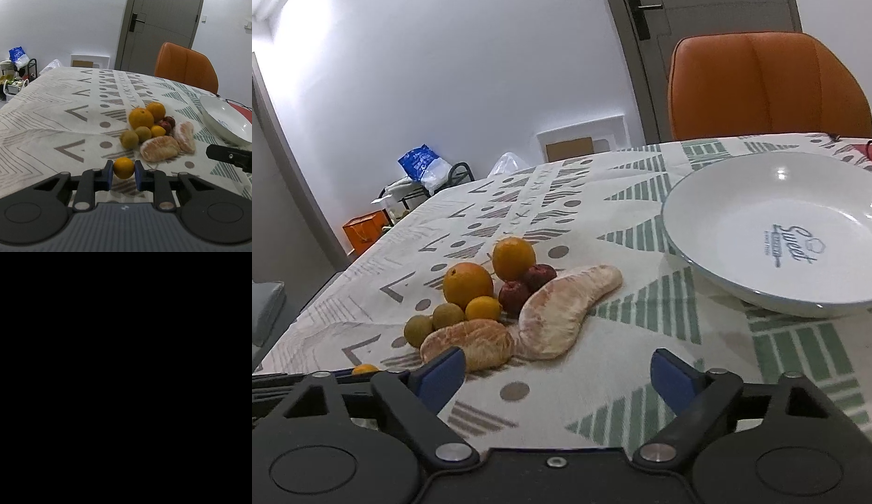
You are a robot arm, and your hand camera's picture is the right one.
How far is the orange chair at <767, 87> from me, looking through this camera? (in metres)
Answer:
0.595 metres.
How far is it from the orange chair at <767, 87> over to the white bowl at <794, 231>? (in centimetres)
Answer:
56.5 centimetres.
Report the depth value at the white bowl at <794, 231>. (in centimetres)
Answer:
22.9 centimetres.
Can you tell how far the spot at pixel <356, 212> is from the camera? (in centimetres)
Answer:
237.9 centimetres.
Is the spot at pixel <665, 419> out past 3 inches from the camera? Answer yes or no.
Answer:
Yes.
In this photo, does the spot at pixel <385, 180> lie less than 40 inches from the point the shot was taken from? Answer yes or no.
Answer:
No.
